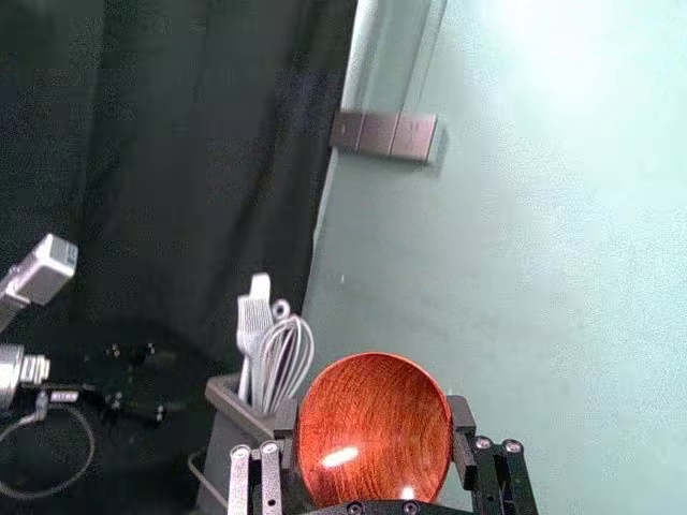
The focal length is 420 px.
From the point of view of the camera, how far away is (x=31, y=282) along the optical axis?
1.066ft

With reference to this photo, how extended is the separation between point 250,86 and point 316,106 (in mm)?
157

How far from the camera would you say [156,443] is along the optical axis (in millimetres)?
521

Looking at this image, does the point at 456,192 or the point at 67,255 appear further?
the point at 456,192

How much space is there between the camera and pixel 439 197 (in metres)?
0.870

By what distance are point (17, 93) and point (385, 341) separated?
2.628 feet

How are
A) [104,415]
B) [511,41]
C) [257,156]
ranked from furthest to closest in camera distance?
[257,156]
[511,41]
[104,415]

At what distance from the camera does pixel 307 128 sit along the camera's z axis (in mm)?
972

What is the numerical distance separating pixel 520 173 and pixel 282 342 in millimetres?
600

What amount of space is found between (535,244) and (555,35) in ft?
1.216

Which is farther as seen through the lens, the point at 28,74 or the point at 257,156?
the point at 257,156

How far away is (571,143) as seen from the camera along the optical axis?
0.726m

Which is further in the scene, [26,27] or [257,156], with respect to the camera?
[257,156]

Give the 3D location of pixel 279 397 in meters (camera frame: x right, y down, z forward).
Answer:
(-0.056, 0.123, 0.372)

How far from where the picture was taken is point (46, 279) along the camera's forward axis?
32.8 centimetres

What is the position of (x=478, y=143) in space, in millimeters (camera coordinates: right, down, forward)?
(265, -225, 824)

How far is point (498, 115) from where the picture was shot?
0.802 metres

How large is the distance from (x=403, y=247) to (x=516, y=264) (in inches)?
9.41

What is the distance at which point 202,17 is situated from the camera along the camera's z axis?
2.607 ft

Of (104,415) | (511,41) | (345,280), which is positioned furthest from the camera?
(345,280)

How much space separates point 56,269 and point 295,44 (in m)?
0.761

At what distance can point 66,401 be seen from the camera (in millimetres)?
407

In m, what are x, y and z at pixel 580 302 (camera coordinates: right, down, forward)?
(0.404, 0.074, 0.715)
